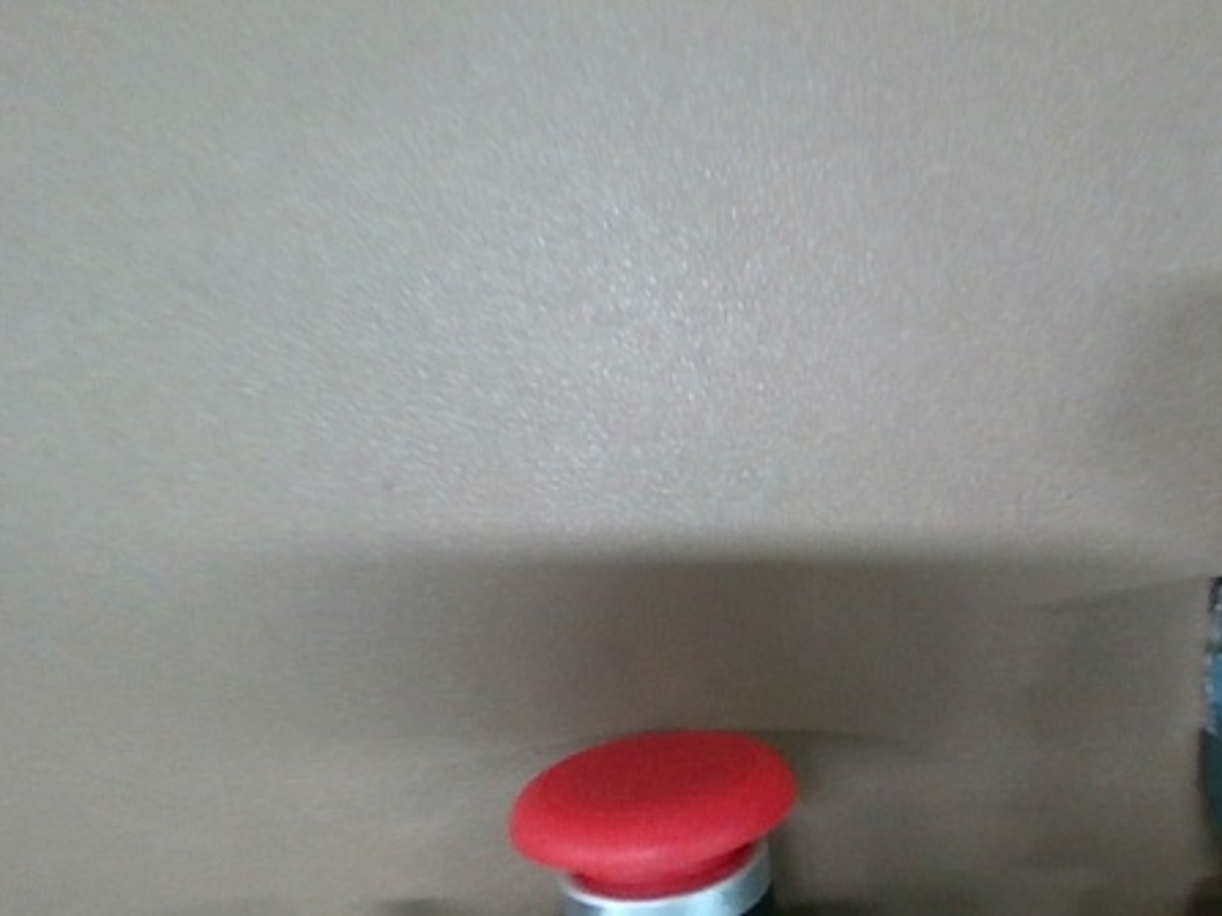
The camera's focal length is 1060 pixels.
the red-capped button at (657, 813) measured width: 3.7 cm
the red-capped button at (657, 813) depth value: 13.5 cm
